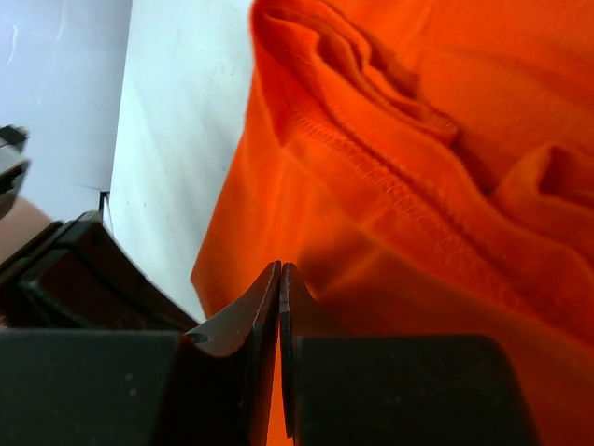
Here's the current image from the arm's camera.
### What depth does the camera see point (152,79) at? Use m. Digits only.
0.428

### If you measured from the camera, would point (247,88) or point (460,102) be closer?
point (460,102)

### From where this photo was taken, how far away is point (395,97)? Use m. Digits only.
0.113

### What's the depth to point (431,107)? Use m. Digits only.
0.106

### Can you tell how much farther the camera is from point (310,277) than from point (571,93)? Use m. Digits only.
0.080

